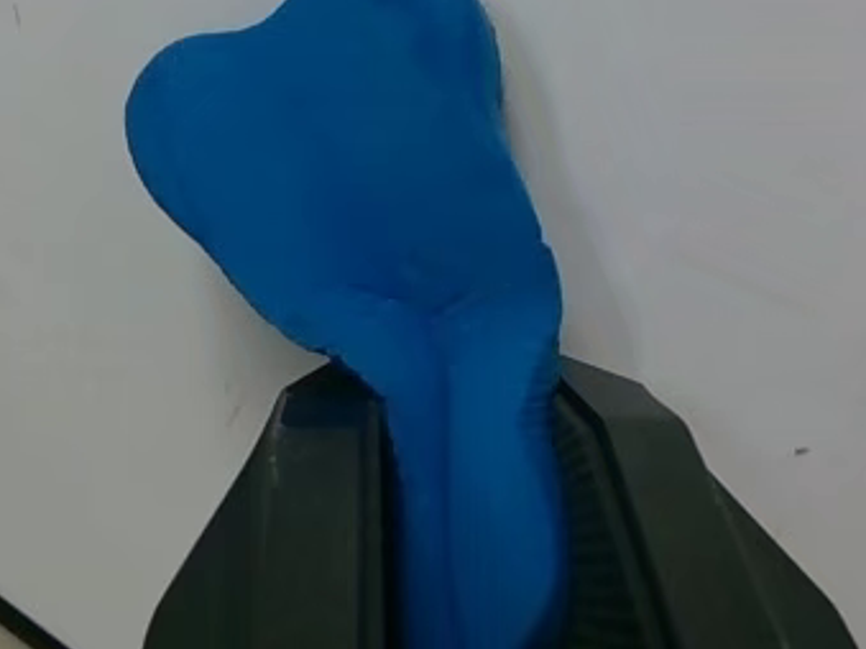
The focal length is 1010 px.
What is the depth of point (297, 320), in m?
0.093
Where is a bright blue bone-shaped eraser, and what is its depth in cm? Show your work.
Position in the image: (323, 144)
Edge pixels: (273, 13), (561, 618)
Span in the image = sqrt((561 - 273)^2 + (618 - 13)^2) = 670 px
True span: about 6.2 cm
Depth = focal length * true span / span in the image = 1010 * 6.2 / 670 = 9.3 cm
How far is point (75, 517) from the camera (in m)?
0.127
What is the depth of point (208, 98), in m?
0.100
